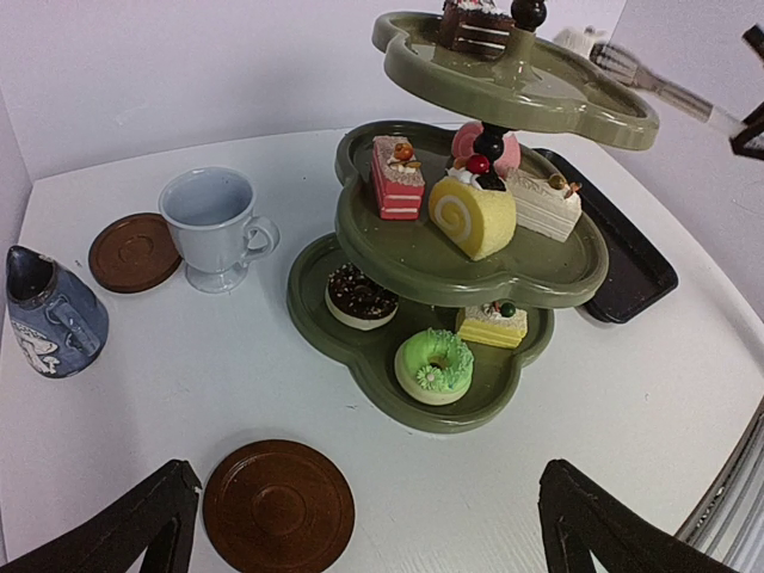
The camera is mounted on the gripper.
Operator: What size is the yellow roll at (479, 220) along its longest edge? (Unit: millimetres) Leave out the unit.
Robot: 61
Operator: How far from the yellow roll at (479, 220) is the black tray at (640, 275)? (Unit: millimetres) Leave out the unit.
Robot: 439
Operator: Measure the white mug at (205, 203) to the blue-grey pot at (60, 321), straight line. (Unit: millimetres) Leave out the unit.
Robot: 171
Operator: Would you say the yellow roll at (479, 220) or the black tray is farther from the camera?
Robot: black tray
